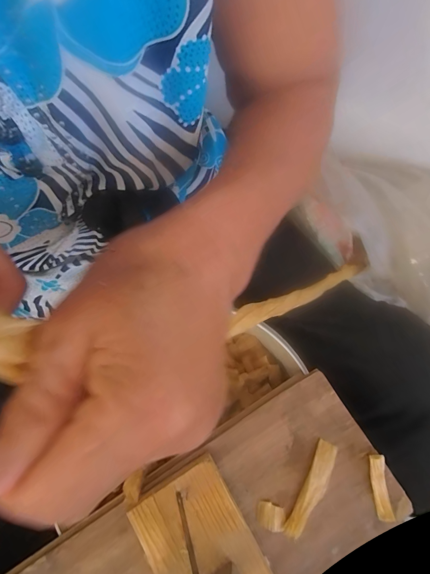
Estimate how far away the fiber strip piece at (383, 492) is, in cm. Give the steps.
Edge pixels: (374, 454), (387, 522)
Physical size: about 6.7 cm
Apparent size = sqrt((387 - 374)^2 + (522 - 454)^2) = 69 px
Focal length: about 320 px
Depth = focal length * physical size / apparent size = 320 * 6.7 / 69 = 31.1 cm
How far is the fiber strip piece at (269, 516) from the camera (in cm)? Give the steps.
Edge pixels: (270, 501), (271, 531)
Physical size: about 2.9 cm
Apparent size = sqrt((271 - 270)^2 + (531 - 501)^2) = 30 px
Depth = focal length * physical size / apparent size = 320 * 2.9 / 30 = 30.9 cm
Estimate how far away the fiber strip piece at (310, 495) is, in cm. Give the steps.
Edge pixels: (331, 444), (292, 538)
Physical size: about 9.8 cm
Apparent size = sqrt((331 - 292)^2 + (538 - 444)^2) = 102 px
Depth = focal length * physical size / apparent size = 320 * 9.8 / 102 = 30.7 cm
